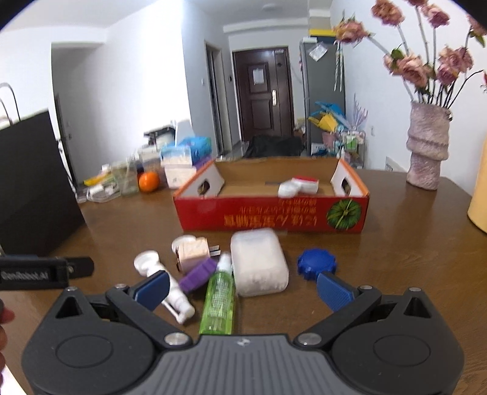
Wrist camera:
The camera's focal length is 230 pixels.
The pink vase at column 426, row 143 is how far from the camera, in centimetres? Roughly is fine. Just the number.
42
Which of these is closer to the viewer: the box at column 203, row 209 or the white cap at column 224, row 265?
white cap
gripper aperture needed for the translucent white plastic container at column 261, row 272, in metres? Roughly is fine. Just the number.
0.06
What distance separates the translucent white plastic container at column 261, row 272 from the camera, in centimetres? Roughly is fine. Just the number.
25
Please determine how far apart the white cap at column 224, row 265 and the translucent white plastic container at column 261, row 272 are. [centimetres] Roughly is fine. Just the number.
5
